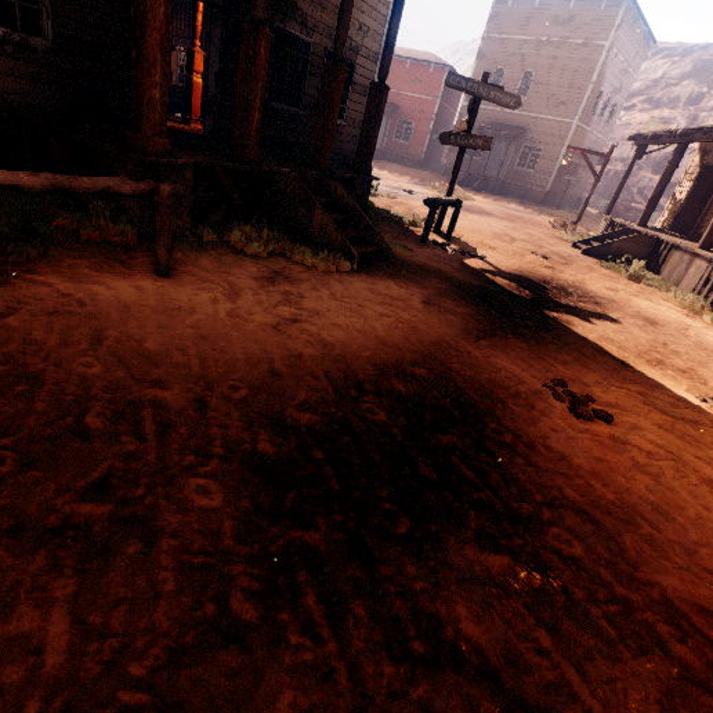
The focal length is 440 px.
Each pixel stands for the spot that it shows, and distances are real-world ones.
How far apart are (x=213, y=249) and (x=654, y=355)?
604 centimetres

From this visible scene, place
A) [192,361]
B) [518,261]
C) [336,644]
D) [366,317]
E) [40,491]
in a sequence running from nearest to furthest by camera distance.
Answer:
[336,644], [40,491], [192,361], [366,317], [518,261]

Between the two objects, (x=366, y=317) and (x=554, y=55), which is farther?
(x=554, y=55)

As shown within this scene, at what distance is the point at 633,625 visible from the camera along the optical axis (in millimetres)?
2146

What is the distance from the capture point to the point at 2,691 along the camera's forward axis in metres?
1.29

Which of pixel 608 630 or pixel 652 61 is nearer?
pixel 608 630

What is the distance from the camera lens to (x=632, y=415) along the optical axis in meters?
4.22

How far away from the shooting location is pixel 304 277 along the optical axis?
5636 millimetres

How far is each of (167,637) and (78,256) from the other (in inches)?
166

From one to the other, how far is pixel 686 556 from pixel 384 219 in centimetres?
969

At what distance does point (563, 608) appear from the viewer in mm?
2127

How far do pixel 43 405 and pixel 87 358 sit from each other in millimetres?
570

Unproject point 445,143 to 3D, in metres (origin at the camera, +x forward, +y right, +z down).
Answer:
(10.14, 1.95, -4.76)

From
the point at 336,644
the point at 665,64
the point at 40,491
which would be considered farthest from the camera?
the point at 665,64

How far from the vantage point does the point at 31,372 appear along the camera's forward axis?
2671 millimetres

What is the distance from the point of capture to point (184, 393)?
114 inches

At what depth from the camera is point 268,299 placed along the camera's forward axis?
4.69 meters

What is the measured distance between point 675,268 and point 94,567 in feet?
46.6

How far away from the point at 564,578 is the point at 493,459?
2.95ft

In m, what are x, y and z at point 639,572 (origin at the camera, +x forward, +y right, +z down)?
(2.45, 1.51, 1.17)

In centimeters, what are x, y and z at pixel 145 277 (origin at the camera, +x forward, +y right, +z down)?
(437, -215, -80)

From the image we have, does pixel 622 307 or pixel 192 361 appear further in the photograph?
pixel 622 307

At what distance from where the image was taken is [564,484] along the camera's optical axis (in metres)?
3.01
